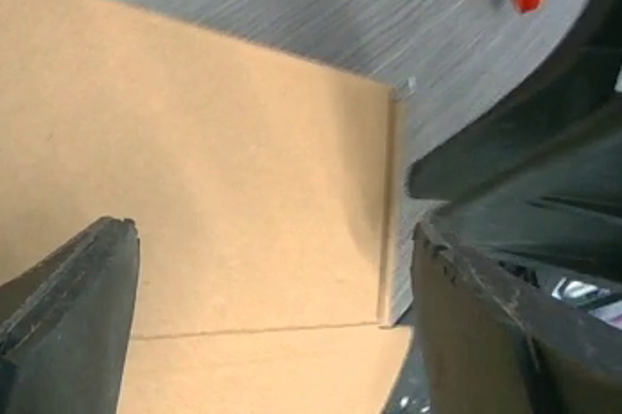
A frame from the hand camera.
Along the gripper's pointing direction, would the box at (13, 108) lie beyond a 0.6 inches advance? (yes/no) Yes
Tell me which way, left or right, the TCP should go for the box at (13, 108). Left
